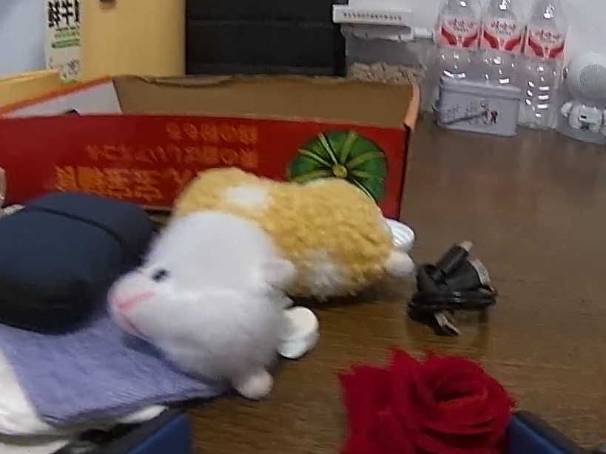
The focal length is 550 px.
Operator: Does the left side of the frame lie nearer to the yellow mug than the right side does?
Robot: yes
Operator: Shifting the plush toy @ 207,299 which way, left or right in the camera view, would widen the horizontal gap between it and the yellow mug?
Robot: right
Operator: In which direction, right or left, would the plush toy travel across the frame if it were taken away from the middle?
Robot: left
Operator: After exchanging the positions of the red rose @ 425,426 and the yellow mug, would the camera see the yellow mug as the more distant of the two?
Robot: no
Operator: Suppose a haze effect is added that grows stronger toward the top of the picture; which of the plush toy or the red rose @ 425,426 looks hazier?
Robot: the plush toy
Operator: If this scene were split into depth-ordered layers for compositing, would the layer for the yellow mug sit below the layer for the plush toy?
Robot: yes
